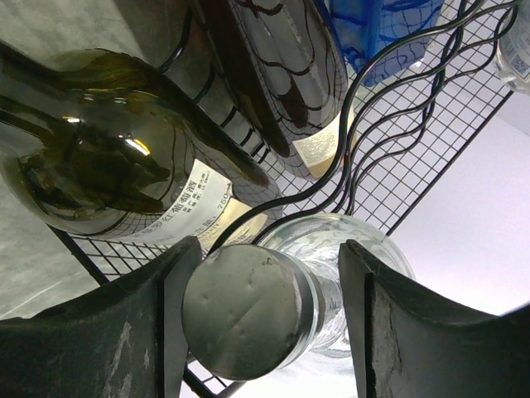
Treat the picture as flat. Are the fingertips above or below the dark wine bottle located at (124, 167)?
In the picture, the fingertips are below the dark wine bottle located at (124, 167).

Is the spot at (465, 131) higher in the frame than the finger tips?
Yes.

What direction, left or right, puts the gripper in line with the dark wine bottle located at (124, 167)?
Left, I think.

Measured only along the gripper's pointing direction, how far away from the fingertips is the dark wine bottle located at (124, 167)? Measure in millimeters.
It's 7 mm.

